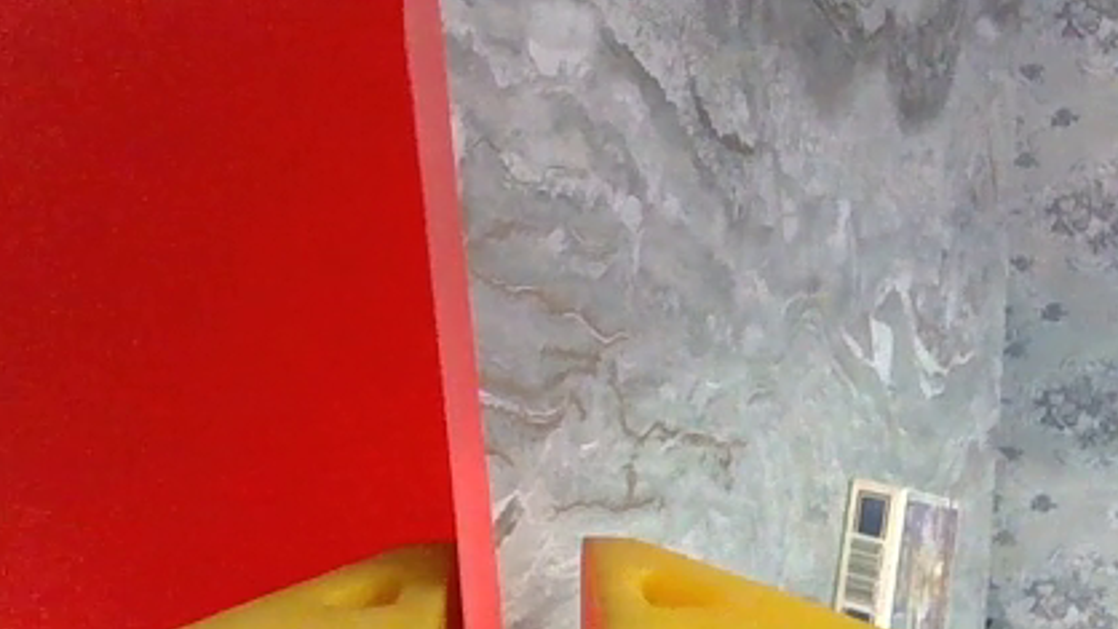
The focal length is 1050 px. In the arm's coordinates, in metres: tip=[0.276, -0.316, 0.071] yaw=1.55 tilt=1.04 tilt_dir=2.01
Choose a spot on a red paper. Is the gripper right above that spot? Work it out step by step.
Red paper: pixel (105, 220)
Where the gripper would land: (356, 552)
Error right in the picture ≈ -0.018 m
Error up in the picture ≈ 0.034 m
Picture right, in the arm's axes = (cos(yaw), sin(yaw)) = (cos(1.55), sin(1.55)) = (0.021, 1.000)
Picture up, in the arm's axes = (-sin(yaw), cos(yaw)) = (-1.000, 0.021)
Move = error right × picture right + error up × picture up = -0.018 × (0.021, 1.000) + 0.034 × (-1.000, 0.021) = (-0.034, -0.017) m
New position = tip + move = (0.276, -0.316) + (-0.034, -0.017) = (0.242, -0.333) m
Length of the move = √((-0.034)² + (-0.017)²) = 0.038 m
Lined up (within 0.02 m)? 0.038 ≥ 0.02, so no
